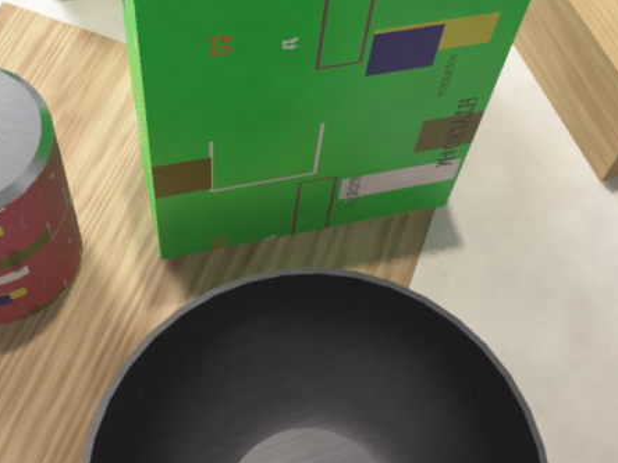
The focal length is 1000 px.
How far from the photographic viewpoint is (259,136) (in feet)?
1.362

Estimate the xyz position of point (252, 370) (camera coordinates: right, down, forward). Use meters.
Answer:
(-0.025, 0.062, 0.454)

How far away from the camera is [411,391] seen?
45.3 centimetres

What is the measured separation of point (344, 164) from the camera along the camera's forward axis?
454 mm

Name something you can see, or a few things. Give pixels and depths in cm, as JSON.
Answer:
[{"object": "block", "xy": [613, 61], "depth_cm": 48.9}, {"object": "box", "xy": [318, 18], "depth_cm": 35.4}]

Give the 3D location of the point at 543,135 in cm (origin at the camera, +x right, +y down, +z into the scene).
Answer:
(12.9, -5.3, 54.7)

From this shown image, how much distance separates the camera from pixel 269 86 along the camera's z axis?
0.384 metres

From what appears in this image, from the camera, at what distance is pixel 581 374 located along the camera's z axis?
48.5 centimetres

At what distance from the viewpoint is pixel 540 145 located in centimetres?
54.4

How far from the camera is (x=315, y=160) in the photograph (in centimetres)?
44.4

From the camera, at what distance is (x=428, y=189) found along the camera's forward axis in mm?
499
